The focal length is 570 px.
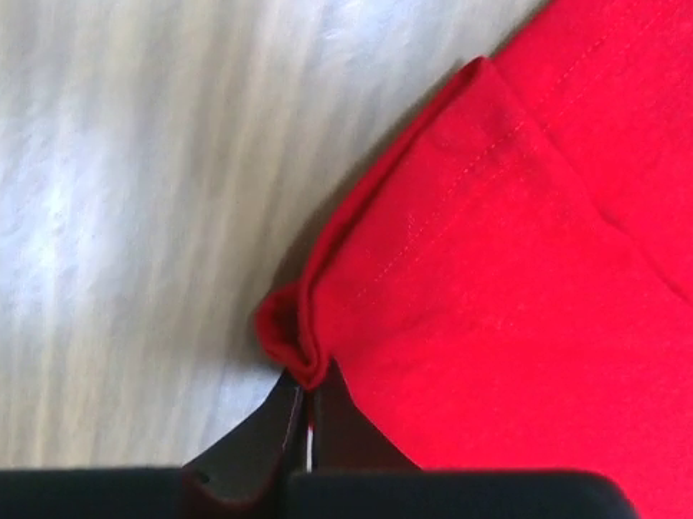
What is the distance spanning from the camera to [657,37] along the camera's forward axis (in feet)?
0.442

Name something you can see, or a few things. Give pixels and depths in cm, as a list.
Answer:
- red hem [296, 329]: 14.1 cm

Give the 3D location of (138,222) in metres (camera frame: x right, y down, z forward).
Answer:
(-0.048, -0.008, 0.129)

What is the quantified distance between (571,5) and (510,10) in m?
0.014

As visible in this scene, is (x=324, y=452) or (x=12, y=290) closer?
(x=324, y=452)

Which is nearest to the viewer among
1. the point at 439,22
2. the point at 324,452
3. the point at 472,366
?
the point at 324,452

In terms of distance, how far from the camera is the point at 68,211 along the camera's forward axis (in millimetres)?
126

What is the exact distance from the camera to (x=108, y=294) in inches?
5.27

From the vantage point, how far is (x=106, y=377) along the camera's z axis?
0.463ft

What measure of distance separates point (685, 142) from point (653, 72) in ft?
0.066

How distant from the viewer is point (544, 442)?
165 mm

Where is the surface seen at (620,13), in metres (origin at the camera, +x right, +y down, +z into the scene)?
(0.062, -0.056, 0.132)

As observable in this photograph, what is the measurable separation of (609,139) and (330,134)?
69mm

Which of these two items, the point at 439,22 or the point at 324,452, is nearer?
the point at 324,452

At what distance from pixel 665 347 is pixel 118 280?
0.489ft

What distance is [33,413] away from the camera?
5.55 inches

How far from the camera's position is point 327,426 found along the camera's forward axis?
9.5 centimetres

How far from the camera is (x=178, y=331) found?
0.140 meters
